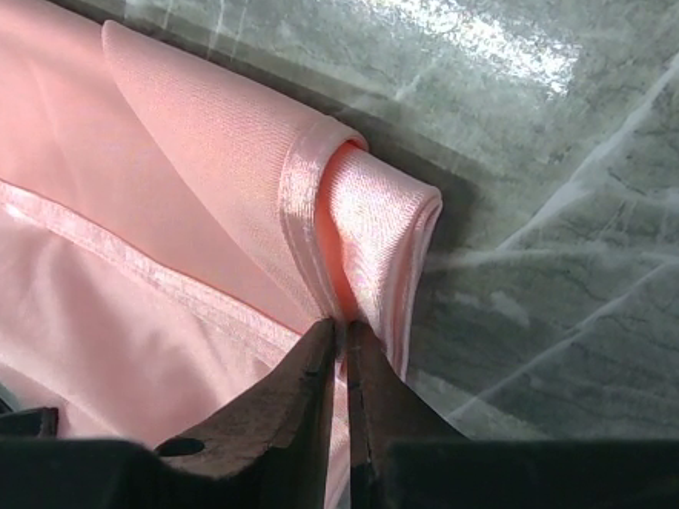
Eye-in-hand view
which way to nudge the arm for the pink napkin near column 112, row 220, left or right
left

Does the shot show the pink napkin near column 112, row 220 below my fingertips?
no

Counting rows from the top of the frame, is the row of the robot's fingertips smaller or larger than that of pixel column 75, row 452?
smaller

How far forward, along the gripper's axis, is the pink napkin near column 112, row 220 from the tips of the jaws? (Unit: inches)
2.1

